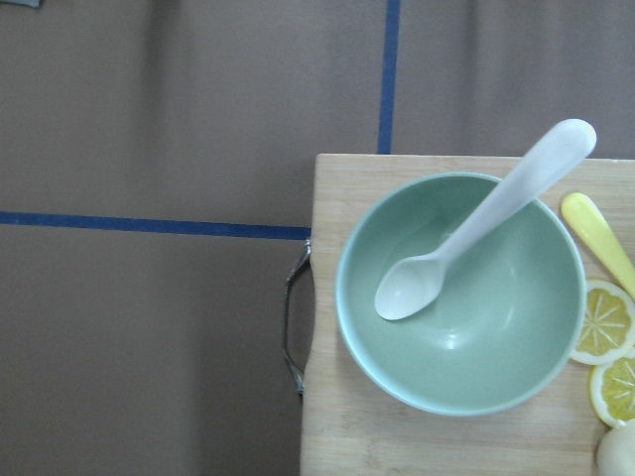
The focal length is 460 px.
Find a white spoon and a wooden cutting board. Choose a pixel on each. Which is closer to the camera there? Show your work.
White spoon: pixel (411, 285), depth ≈ 29.6 cm
Wooden cutting board: pixel (358, 431), depth ≈ 33.0 cm
Depths: 29.6 < 33.0
Answer: white spoon
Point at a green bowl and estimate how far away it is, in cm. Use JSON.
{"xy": [477, 352], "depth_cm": 29.3}
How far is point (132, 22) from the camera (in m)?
0.36
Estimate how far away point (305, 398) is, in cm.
33.5
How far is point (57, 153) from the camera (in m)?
0.37
